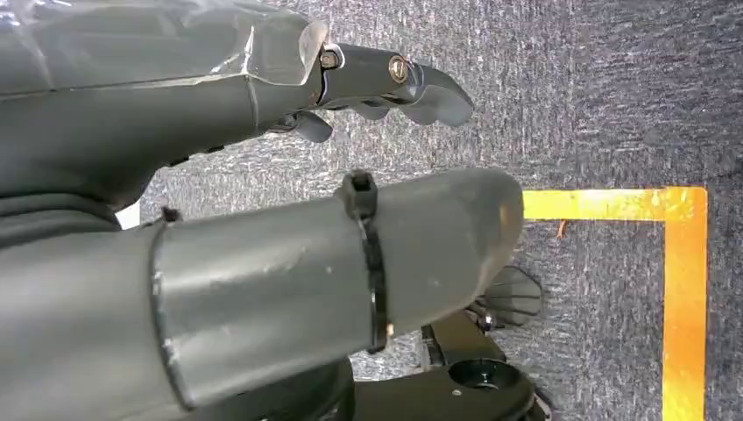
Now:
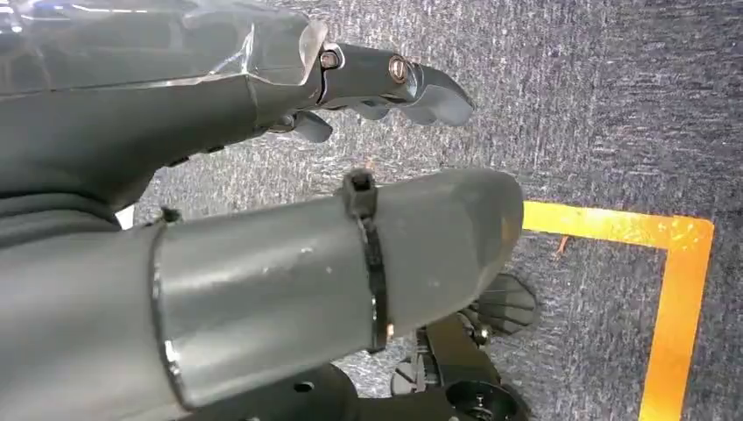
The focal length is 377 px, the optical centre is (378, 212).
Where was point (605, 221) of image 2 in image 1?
[600, 201]
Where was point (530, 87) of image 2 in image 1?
[509, 80]
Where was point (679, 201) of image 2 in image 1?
[669, 172]
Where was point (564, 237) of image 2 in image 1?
[561, 222]
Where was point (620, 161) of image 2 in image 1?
[606, 140]
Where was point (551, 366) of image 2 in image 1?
[566, 354]
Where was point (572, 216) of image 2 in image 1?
[566, 200]
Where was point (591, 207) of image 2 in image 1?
[584, 189]
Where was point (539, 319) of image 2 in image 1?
[547, 307]
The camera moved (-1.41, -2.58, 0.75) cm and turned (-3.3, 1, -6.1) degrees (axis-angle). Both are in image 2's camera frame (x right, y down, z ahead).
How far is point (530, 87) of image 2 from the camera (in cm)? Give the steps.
In image 1: (509, 80)
Lens distortion: small
Corrected for the turn = (509, 80) rotated by (3.3, -1, 6.1) degrees = (519, 71)
Shift in y = 71 - 87 = -16 px
Pixels from centre = 71 - 212 = -141 px
Depth = (focal length · move down - pixels from centre · move ahead) / shift = (377 · (-2.58) - (-141) · 0.75) / (-16) = (-972.66 - (-105.75)) / (-16) = -866.91 / (-16) = 54.2 cm
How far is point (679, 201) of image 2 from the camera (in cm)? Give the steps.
In image 1: (669, 172)
Lens distortion: small
Corrected for the turn = (669, 172) rotated by (3.3, -1, 6.1) degrees = (664, 181)
Shift in y = 181 - 201 = -20 px
Pixels from centre = 181 - 212 = -31 px
Depth = (focal length · move down - pixels from centre · move ahead) / shift = (377 · (-2.58) - (-31) · 0.75) / (-20) = (-972.66 - (-23.25)) / (-20) = -949.41 / (-20) = 47.5 cm
